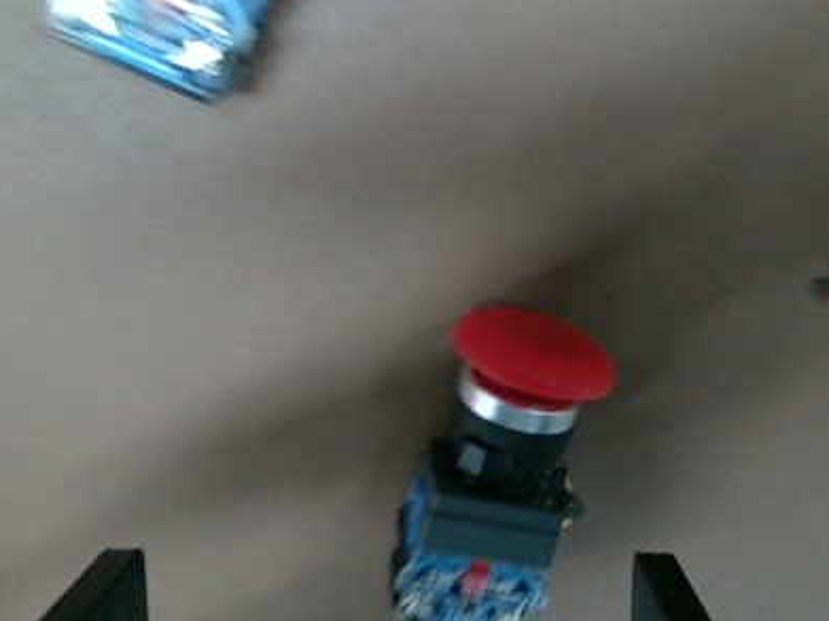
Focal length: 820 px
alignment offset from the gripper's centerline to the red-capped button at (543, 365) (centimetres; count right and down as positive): (3, -4)
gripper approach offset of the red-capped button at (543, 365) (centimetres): 2
